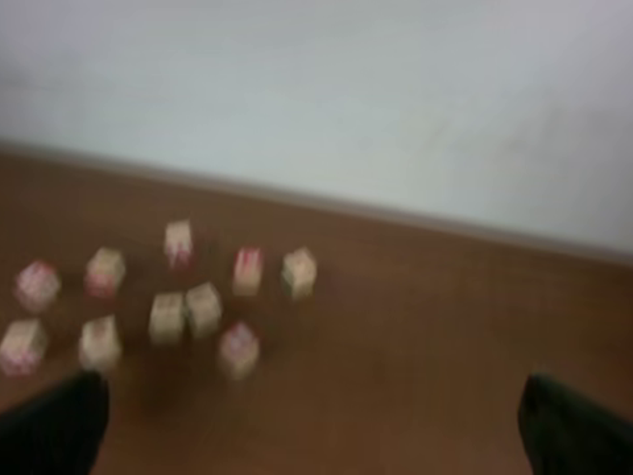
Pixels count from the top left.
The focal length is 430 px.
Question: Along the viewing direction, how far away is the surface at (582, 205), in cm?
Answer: 58.4 cm

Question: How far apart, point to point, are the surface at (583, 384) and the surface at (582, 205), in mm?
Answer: 250 mm

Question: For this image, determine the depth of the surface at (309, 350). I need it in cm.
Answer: 47.8 cm

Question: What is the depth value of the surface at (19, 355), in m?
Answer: 0.439 m

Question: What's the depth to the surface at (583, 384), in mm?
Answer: 457 mm

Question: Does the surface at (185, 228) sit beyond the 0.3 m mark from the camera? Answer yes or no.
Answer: yes

